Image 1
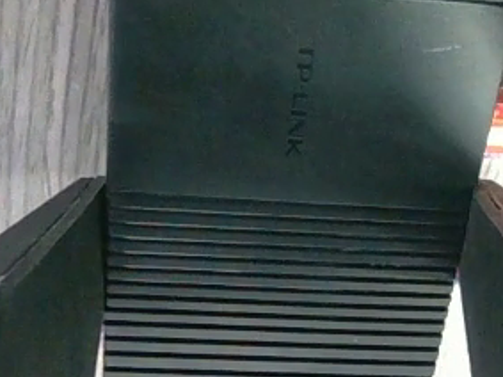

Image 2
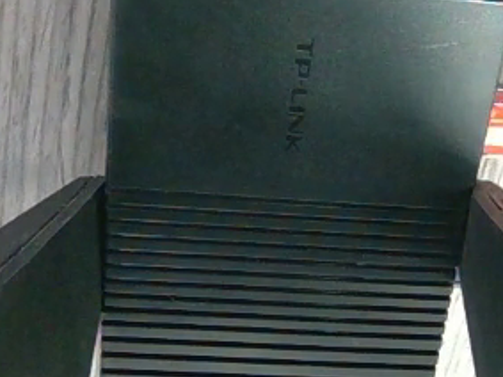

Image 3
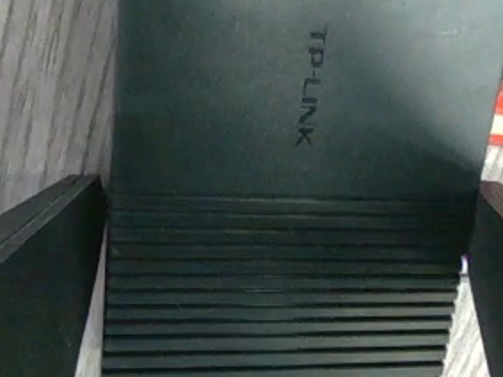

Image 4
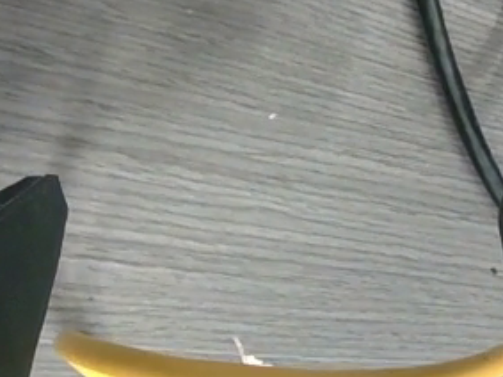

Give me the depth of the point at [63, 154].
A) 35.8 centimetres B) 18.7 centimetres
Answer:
B
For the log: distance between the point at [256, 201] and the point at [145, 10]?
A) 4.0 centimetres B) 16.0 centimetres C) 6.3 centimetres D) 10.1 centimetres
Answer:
C
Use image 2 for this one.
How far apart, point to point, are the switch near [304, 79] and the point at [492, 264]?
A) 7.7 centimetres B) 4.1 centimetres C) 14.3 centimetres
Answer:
B
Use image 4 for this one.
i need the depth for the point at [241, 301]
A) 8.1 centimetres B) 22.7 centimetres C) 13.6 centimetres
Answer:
B
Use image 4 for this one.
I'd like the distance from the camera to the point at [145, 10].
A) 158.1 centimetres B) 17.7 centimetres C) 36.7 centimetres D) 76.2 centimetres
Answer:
B
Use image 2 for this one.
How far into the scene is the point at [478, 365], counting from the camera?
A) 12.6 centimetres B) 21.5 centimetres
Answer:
A
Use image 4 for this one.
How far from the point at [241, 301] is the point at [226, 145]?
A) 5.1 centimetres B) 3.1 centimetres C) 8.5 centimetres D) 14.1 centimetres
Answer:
A
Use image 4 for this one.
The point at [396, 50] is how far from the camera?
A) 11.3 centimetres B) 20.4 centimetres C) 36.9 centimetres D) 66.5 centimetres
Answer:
B
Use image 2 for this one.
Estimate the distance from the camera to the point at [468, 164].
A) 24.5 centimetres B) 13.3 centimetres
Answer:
B
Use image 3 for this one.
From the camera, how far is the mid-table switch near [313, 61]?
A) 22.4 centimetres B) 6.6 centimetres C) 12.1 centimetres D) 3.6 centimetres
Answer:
C
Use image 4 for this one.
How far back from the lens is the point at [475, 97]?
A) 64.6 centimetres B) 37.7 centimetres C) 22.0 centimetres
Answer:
C
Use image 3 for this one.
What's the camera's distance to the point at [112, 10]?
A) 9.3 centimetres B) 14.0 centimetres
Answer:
B
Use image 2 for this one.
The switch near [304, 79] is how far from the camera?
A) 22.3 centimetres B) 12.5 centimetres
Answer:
B
